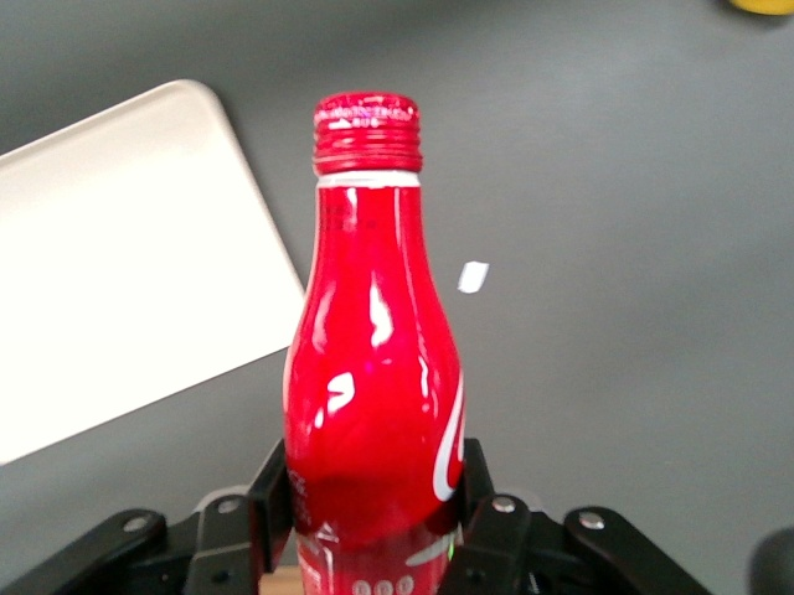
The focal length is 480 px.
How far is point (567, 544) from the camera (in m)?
0.100
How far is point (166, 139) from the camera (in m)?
0.451
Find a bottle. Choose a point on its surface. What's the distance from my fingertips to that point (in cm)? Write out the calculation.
Where the fingertips would meet: at (372, 462), depth ~ 15.5 cm
Bottle: at (374, 377), depth ~ 11.4 cm
Ahead = object depth - fingertip depth = 11.4 - 15.5 = -4.1 cm
Right of the fingertips ~ 0.3 cm
Down from the fingertips ~ -3.4 cm
Total distance = sqrt(ahead**2 + right**2 + down**2) = sqrt((-4.1)**2 + 0.3**2 + (-3.4)**2) = 5.3 cm
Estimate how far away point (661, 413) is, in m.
0.503
